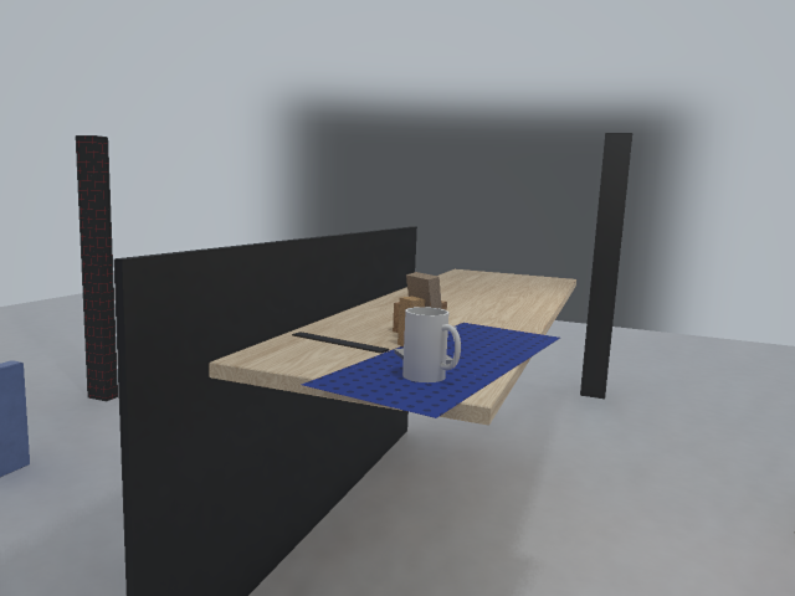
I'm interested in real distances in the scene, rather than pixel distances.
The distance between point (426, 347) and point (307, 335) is 0.371m.
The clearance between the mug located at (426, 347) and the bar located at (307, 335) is 0.123m.
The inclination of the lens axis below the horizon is 10°.
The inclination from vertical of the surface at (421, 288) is 10°.
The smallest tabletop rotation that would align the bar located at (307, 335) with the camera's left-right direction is 31°.
